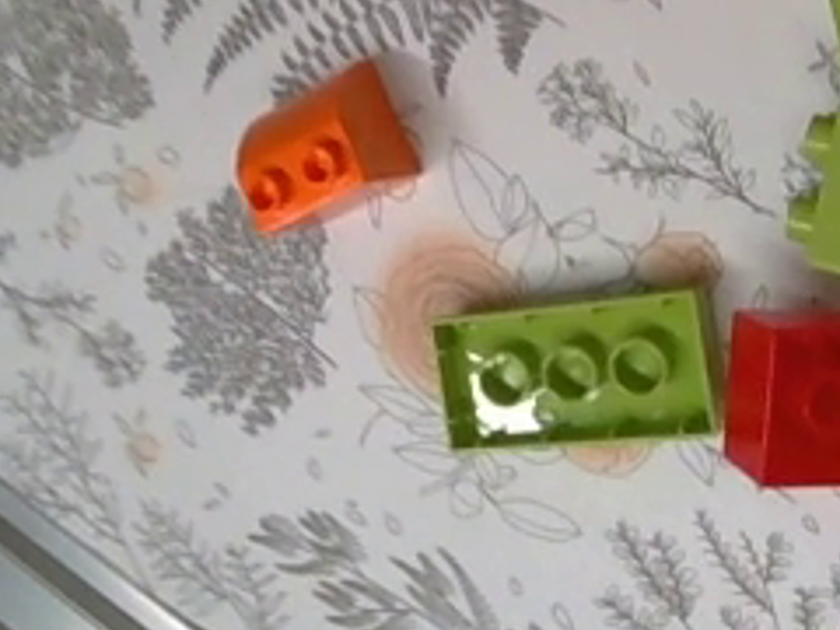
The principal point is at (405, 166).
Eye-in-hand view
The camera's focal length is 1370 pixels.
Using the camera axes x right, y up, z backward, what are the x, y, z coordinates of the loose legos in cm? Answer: (3.8, -4.5, -30.9)
